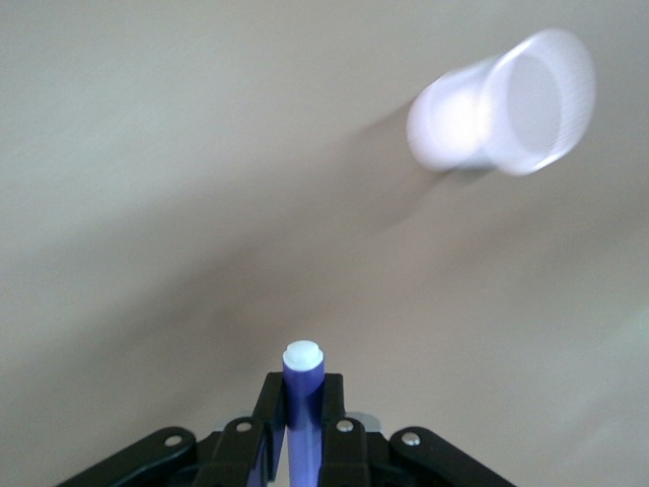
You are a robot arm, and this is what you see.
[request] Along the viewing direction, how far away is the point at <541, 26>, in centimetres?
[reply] It's roughly 37.8 cm from the lens.
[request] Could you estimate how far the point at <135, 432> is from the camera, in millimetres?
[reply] Its depth is about 310 mm.
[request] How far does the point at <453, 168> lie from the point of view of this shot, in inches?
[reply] It's about 14.7 in away.
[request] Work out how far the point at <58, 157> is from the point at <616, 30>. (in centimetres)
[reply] They're about 53.6 cm apart.
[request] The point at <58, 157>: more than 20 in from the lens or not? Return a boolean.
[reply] False
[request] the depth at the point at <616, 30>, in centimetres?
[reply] The depth is 41.4 cm.
